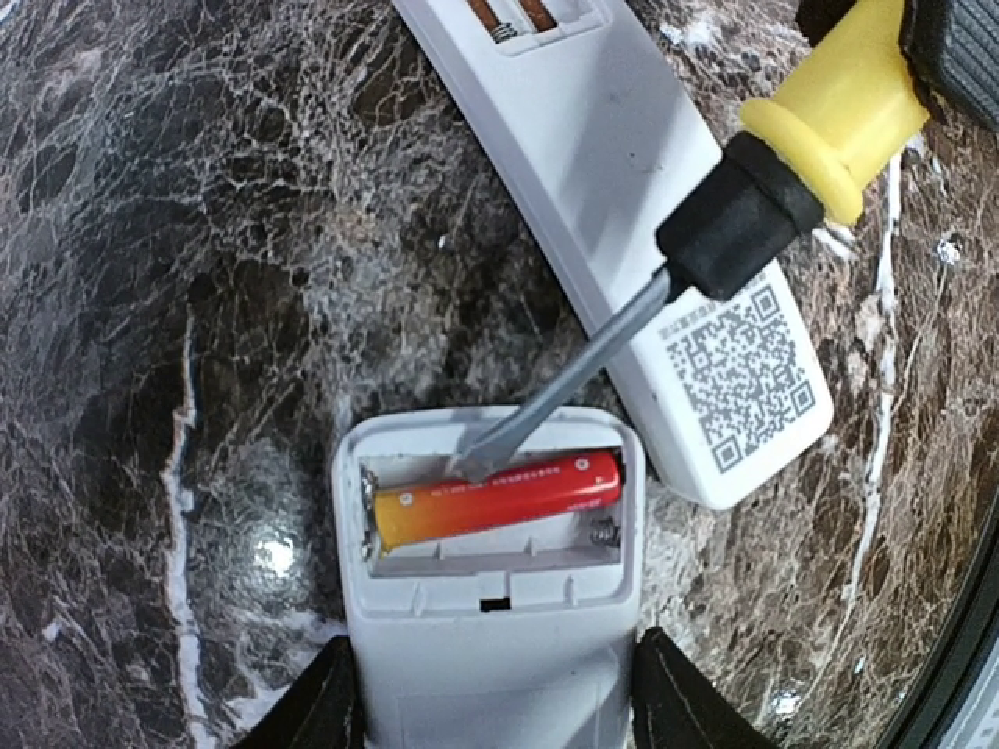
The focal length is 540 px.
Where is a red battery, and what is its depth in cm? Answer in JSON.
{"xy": [573, 482], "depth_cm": 9.0}
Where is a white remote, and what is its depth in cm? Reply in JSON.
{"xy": [590, 131], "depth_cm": 8.1}
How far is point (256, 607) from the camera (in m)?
0.097
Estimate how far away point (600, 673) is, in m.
0.087
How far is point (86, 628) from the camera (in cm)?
9.2
